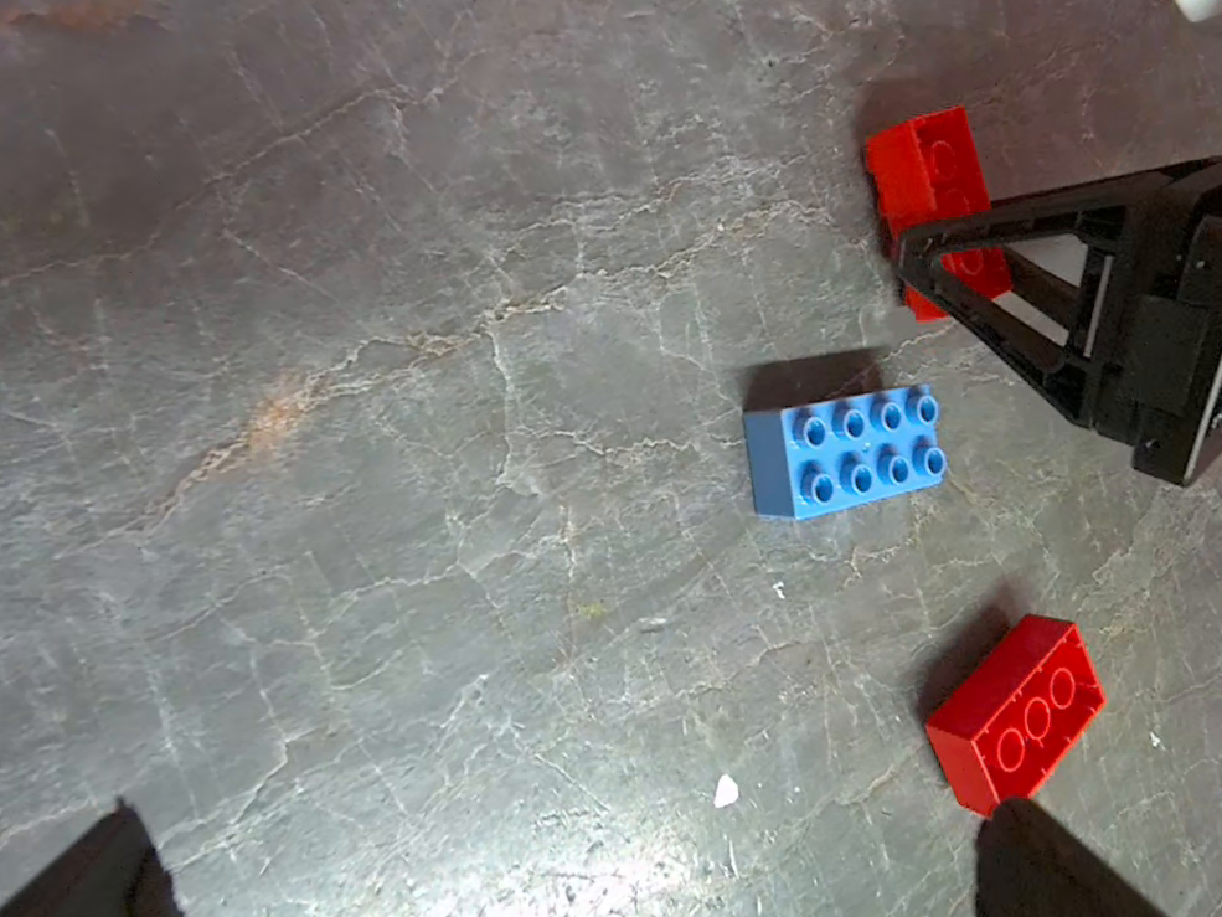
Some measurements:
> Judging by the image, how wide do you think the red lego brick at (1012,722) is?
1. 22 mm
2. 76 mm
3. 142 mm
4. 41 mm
4.
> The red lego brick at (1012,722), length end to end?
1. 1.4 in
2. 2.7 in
2.
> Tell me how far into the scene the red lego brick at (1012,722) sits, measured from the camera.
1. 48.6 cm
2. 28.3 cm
2.
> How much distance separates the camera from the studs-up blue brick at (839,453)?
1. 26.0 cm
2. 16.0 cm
1.
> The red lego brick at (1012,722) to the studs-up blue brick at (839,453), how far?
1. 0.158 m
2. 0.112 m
2.
